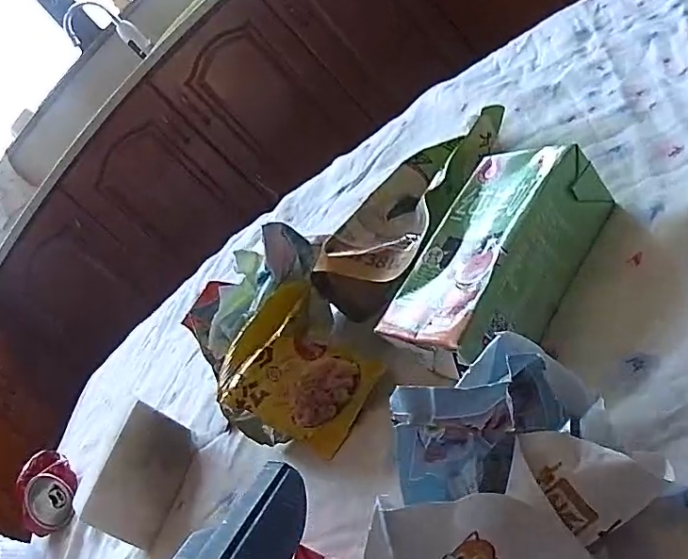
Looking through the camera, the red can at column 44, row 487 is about forty-five centimetres away.
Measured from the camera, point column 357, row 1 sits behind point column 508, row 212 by one hundred twenty centimetres.
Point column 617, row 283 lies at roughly sixteen centimetres from the camera.
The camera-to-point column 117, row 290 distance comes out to one hundred forty-six centimetres.
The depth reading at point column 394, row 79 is one hundred forty-seven centimetres.
